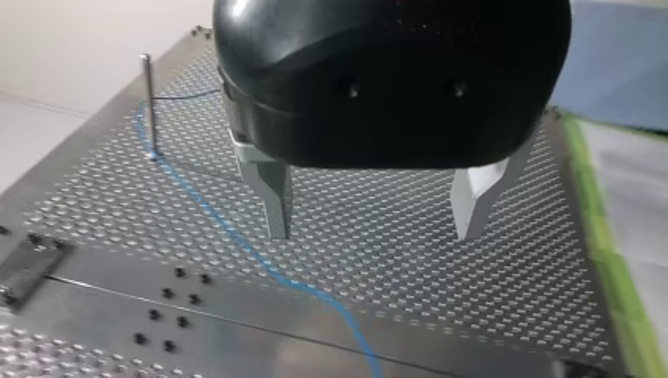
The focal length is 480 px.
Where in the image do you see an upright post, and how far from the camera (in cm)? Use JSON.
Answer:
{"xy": [150, 101], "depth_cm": 63.7}

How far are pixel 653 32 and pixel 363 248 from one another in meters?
1.02

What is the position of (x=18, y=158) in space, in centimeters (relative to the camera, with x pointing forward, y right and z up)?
(164.5, -110.2, 15.7)

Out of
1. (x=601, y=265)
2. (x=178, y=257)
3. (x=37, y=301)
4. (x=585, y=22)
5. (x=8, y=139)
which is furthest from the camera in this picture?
(x=8, y=139)

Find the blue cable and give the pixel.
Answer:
(237, 237)

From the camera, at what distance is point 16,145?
169.5 centimetres

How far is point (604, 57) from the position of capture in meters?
1.13

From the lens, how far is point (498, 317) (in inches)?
22.82

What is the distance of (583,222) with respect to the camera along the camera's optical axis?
0.75m

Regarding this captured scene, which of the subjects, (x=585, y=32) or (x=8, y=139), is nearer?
(x=585, y=32)

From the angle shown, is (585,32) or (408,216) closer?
(408,216)

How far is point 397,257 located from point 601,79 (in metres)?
0.81

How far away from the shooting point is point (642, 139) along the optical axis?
3.332 ft

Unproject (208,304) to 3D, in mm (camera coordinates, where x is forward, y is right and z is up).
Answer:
(523, -143, -110)

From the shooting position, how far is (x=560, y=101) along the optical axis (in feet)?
3.60

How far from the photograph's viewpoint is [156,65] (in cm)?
90.3

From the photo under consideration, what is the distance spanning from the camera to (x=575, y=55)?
112.5 cm

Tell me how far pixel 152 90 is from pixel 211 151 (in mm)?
133

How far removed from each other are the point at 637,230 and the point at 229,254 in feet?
2.08
